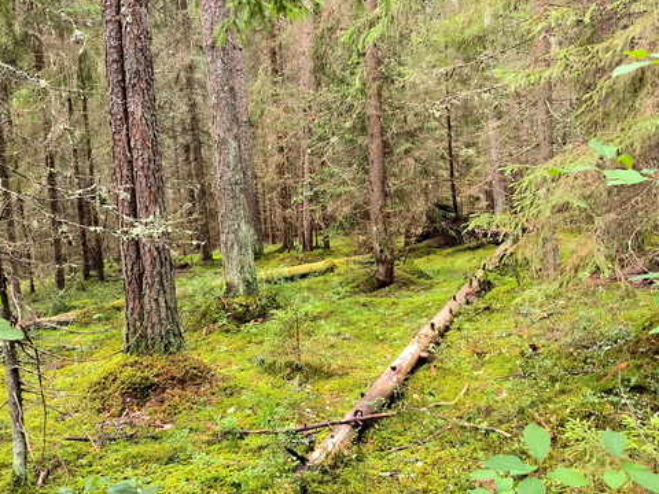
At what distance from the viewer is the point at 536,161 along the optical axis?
32.4 feet

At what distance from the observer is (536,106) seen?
877 cm

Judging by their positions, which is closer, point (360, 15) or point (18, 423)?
point (18, 423)

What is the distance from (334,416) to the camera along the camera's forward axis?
446cm

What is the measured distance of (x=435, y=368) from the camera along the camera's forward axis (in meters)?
5.41

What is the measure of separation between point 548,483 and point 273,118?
12.9 meters

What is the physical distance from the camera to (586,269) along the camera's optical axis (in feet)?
12.8

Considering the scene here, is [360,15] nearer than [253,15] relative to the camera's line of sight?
No

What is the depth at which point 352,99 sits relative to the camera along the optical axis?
10.6 metres

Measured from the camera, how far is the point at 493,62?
436 inches

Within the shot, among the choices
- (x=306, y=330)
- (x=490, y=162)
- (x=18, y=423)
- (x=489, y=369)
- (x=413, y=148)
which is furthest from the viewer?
(x=490, y=162)

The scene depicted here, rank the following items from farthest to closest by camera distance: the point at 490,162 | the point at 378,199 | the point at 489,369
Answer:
the point at 490,162
the point at 378,199
the point at 489,369

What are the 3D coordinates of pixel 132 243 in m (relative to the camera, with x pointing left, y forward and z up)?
(2.34, 5.24, 0.04)

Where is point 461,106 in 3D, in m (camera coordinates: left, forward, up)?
(-3.58, 12.77, 3.85)

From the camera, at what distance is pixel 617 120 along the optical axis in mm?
4369

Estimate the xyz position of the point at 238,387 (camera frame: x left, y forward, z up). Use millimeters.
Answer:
(1086, 5292, -1656)

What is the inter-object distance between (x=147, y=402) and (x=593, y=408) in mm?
4252

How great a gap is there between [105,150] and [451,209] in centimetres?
1215

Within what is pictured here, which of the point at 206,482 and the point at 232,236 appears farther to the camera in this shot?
the point at 232,236

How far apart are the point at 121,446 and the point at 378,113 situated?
7.18 metres

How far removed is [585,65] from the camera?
4296 mm

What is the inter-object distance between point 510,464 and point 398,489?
1928 millimetres

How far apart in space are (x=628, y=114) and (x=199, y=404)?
4957 millimetres
